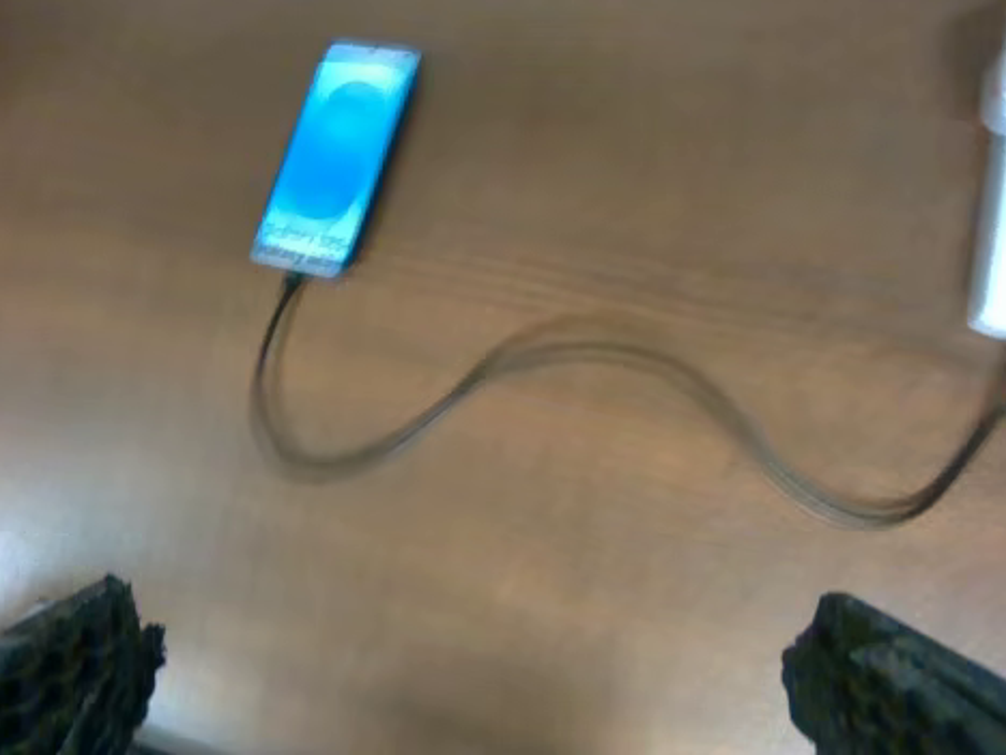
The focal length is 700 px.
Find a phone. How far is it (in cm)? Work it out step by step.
Pixel: (310, 226)
Edge pixels: (296, 269), (376, 46)
Apparent size = sqrt((376 - 296)^2 + (269 - 46)^2) = 237 px
Real size ≈ 17.4 cm
Depth = focal length * real size / apparent size = 700 * 17.4 / 237 = 51.4 cm
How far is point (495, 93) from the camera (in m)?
0.483
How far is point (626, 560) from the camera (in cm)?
39.3
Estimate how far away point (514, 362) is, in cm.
43.4
